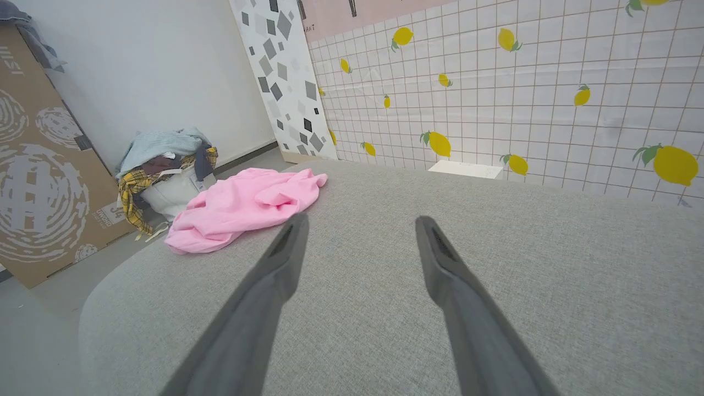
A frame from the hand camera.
Is it more than 0.5m from the camera to the spot at pixel (x=472, y=16)?
1. No 2. Yes
2
I'm trying to tell which is farther from the camera, the spot at pixel (x=164, y=133) or the spot at pixel (x=397, y=372).
1. the spot at pixel (x=397, y=372) 2. the spot at pixel (x=164, y=133)
2
Is the spot at pixel (x=628, y=345) more remote from the camera than the spot at pixel (x=321, y=96)?
1. Yes 2. No
2
How much distance separates the camera from the spot at pixel (x=619, y=137)?
1. 0.34m 2. 0.62m 3. 0.18m 4. 0.10m
2
